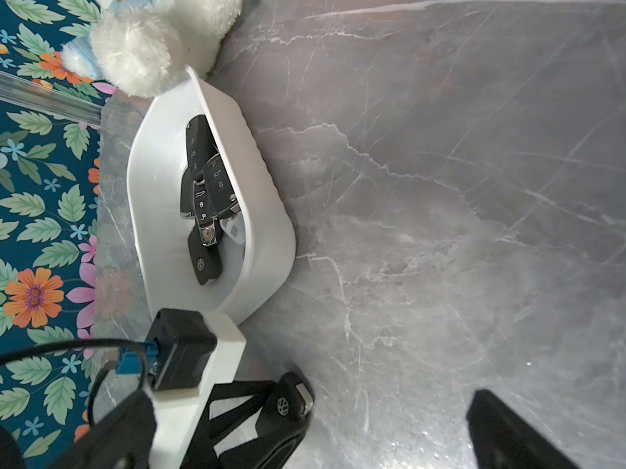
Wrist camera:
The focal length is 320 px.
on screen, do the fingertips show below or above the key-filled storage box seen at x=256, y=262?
below

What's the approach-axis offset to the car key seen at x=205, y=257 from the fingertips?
8.8 inches

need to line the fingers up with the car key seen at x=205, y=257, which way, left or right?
left

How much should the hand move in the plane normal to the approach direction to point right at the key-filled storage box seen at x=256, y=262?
1.2 inches to the left, 1.4 inches down

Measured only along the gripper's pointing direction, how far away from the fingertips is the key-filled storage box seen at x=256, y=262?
5.1 inches

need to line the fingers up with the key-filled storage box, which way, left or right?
left

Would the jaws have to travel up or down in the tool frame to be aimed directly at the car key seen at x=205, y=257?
down

